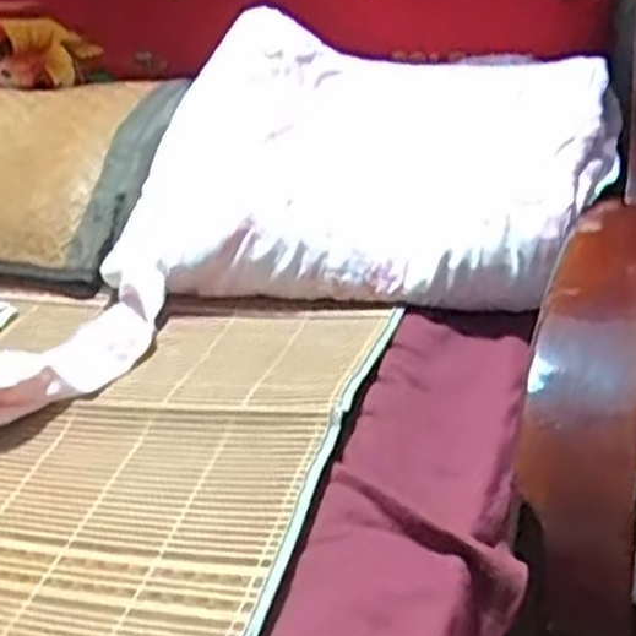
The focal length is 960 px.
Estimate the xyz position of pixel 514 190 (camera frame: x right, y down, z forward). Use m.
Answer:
(0.163, -0.106, 0.799)

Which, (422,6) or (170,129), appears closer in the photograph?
(170,129)

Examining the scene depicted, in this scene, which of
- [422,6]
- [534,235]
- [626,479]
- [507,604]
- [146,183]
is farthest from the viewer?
[422,6]

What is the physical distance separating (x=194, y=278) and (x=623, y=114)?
462 millimetres

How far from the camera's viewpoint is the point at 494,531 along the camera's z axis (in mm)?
637

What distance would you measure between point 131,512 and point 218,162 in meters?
0.406

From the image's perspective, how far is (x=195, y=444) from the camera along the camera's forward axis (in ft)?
2.285

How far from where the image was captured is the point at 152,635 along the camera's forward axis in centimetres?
55.7

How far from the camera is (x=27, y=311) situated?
37.41 inches

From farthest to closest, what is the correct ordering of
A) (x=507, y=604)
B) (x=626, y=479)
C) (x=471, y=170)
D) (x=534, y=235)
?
(x=471, y=170) > (x=534, y=235) > (x=507, y=604) > (x=626, y=479)

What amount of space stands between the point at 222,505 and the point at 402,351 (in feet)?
0.693

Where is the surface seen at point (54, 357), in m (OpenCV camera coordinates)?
(-0.216, 0.032, 0.794)

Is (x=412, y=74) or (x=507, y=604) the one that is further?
(x=412, y=74)

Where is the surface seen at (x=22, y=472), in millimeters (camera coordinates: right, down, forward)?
(-218, 114, 715)

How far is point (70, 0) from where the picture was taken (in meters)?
1.230

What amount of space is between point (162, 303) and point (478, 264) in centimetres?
28.9

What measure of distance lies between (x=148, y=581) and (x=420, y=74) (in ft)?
2.216

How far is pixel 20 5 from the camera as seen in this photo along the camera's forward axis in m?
1.226

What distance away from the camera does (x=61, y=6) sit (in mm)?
1239

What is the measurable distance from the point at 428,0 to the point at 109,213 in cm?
48.2

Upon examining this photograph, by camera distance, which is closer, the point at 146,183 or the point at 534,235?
the point at 534,235

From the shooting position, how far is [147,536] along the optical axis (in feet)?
2.071

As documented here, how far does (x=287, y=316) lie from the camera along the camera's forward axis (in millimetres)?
851
